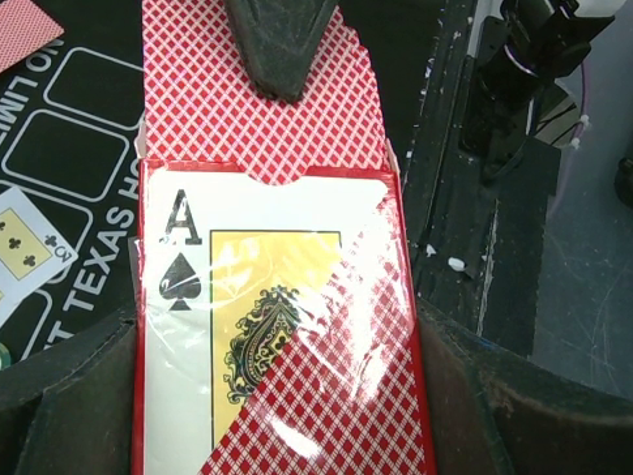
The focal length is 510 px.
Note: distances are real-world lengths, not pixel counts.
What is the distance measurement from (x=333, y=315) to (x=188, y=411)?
0.122ft

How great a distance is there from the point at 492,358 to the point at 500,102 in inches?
21.21

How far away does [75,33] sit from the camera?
1.627 feet

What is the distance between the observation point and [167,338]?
0.106m

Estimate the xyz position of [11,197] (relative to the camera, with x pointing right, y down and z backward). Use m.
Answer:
(-0.261, -0.034, -0.422)

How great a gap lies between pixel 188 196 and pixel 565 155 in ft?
1.845

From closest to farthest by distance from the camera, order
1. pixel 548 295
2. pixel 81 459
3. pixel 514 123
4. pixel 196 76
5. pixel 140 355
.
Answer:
pixel 81 459 → pixel 140 355 → pixel 196 76 → pixel 548 295 → pixel 514 123

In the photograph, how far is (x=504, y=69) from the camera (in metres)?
0.542

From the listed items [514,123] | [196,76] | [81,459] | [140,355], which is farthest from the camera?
[514,123]

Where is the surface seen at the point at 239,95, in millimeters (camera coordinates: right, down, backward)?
(-21, -38, -136)

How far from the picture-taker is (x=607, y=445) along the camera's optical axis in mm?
53

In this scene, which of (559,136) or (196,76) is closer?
(196,76)

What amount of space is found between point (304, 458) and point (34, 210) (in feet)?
1.326

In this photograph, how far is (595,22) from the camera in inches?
17.94

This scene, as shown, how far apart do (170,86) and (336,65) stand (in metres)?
0.049

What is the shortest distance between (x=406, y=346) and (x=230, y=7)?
0.319 ft

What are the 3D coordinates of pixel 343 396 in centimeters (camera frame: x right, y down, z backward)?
(0.6, 3.4, -11.0)

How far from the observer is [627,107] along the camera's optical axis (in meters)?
0.632

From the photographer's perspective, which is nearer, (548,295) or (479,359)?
(479,359)

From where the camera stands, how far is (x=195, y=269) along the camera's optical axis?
11.2 centimetres

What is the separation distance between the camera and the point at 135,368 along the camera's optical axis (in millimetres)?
103

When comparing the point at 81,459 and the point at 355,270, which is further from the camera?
the point at 355,270

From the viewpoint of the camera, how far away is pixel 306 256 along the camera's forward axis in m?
0.119
